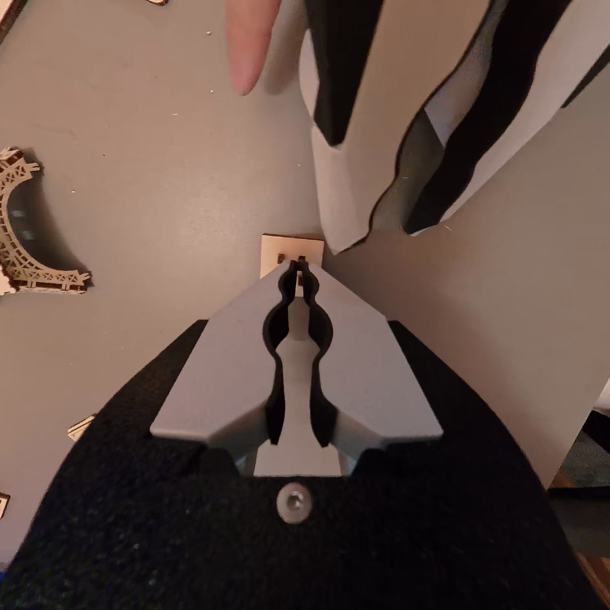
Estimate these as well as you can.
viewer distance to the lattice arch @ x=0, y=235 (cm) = 12.9
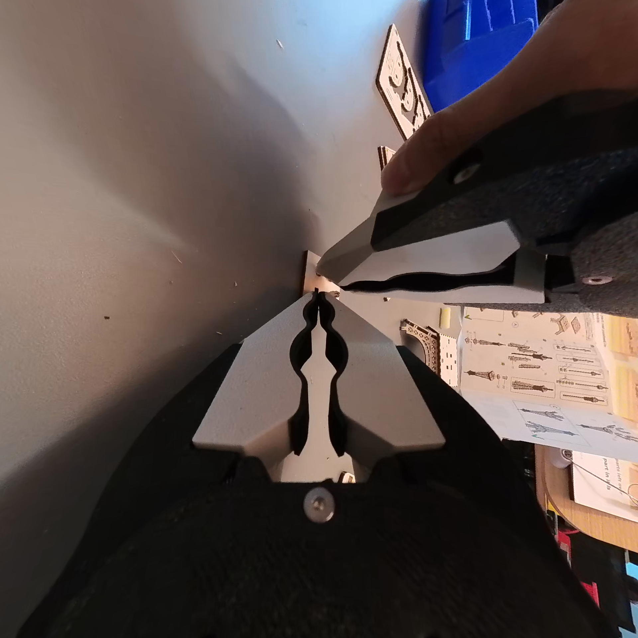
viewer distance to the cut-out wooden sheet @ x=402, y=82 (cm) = 27.1
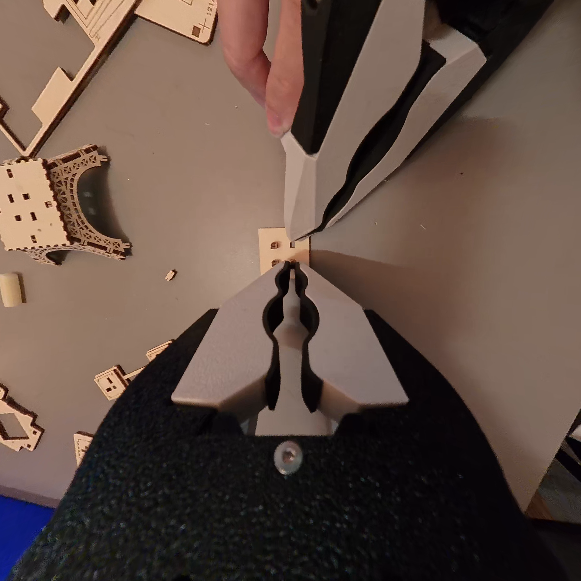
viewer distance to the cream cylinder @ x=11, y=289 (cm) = 18.7
